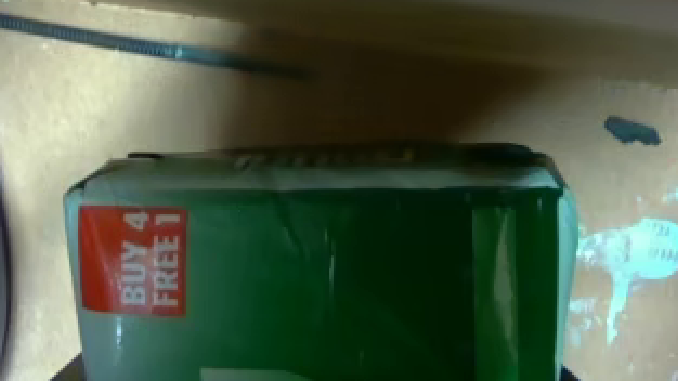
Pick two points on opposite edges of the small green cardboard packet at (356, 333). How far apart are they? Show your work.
Real size ~ 4.8 cm
Edges: (81, 333), (559, 333)
Size in pixels = 559 - 81 = 478 px
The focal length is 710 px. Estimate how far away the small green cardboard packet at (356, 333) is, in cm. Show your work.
Depth = focal length * real size / size in pixels = 710 * 4.8 / 478 = 7.1 cm
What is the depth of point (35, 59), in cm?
12.7
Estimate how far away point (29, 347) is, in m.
0.132
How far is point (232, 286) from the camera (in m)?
0.069
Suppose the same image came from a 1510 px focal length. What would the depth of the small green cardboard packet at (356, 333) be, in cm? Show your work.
Depth = focal length * real size / size in pixels = 1510 * 4.8 / 478 = 15.2 cm
